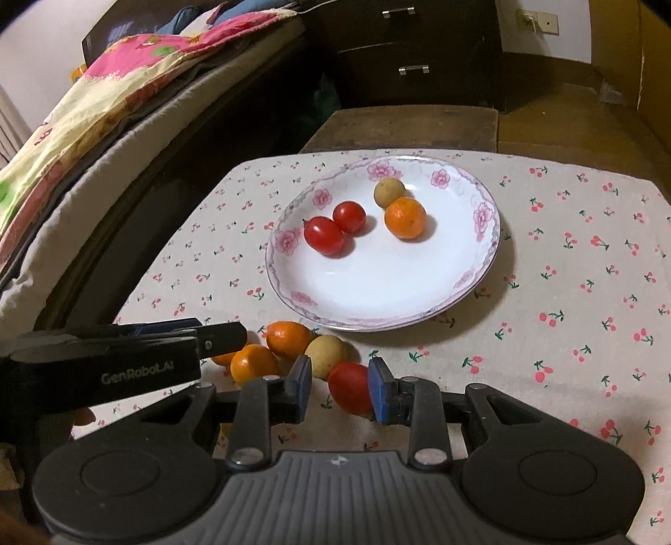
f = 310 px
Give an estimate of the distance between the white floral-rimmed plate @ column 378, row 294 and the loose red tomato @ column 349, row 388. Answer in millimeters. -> 81
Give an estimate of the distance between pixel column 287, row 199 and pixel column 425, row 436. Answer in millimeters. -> 332
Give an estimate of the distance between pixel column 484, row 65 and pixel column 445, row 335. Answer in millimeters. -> 906
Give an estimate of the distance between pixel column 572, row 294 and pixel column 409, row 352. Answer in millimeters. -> 132
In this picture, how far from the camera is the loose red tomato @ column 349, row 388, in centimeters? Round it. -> 18
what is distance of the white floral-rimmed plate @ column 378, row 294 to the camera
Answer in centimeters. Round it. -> 23
